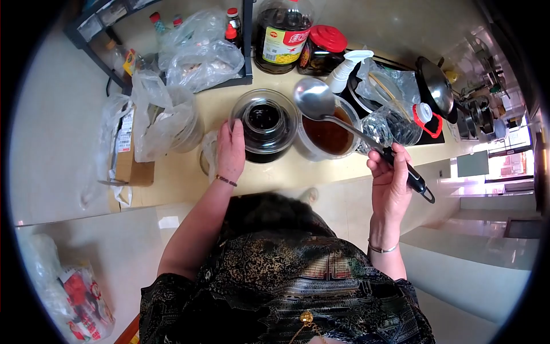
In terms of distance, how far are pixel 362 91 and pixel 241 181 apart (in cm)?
48.0

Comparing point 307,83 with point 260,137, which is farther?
point 260,137

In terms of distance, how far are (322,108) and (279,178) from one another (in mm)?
275

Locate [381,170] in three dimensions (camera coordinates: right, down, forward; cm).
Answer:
(17.7, -0.4, 26.7)

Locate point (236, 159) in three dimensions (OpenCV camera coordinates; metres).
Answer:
(-0.076, -0.024, 0.317)

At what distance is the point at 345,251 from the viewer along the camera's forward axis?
231 mm

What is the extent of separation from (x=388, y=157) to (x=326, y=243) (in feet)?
0.545

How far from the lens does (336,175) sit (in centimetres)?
54.5

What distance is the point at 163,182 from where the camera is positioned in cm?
46.8

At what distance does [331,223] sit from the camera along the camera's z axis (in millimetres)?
1461

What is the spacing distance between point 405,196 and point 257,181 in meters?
0.394

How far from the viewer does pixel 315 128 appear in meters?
0.481

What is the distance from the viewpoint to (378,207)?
25.4 centimetres

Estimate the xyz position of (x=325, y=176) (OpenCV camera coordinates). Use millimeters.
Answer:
(145, 10, 543)

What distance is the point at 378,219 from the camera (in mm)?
255

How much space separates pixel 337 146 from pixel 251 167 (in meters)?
0.252

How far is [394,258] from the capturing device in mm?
252

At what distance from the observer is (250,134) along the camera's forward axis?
35.4 cm

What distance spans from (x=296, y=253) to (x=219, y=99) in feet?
1.693
